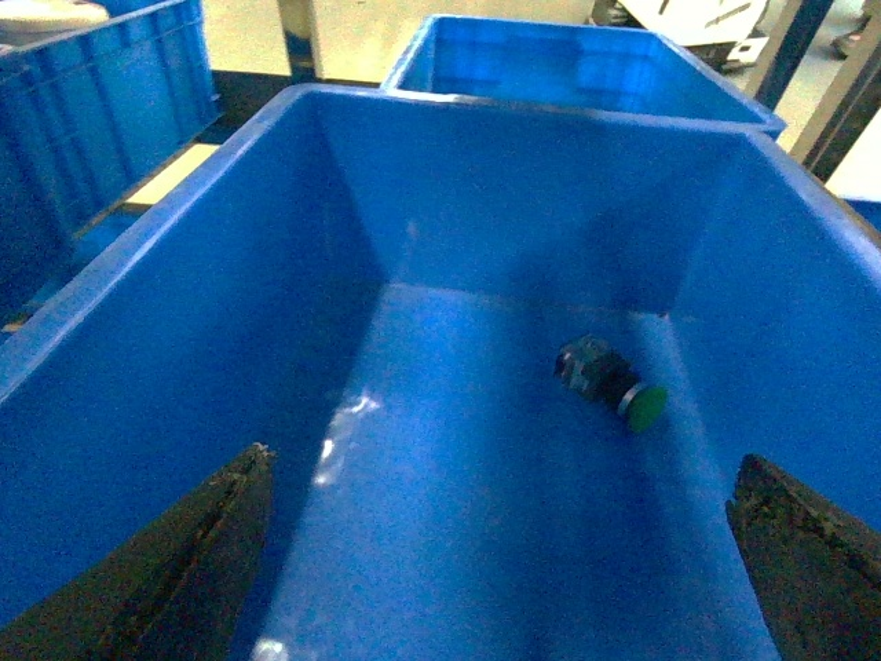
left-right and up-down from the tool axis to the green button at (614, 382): 4.1 inches to the right; 5.9 inches down
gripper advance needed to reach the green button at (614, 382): 9.8 inches
